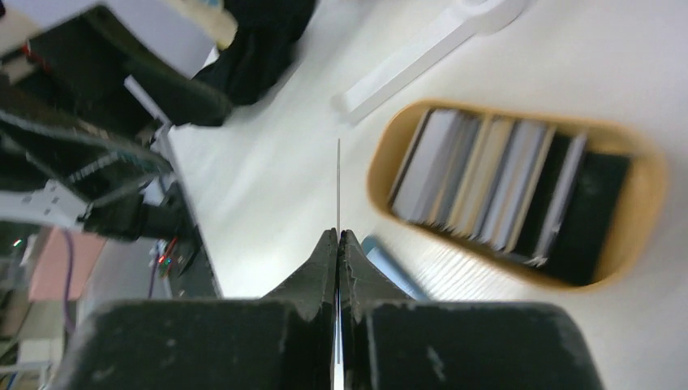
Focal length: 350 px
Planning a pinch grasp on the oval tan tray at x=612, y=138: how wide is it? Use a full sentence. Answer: The span of the oval tan tray at x=612, y=138 from edge to edge is 10.7 cm.
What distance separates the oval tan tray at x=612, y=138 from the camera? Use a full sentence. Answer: The oval tan tray at x=612, y=138 appears at a camera distance of 20.5 cm.
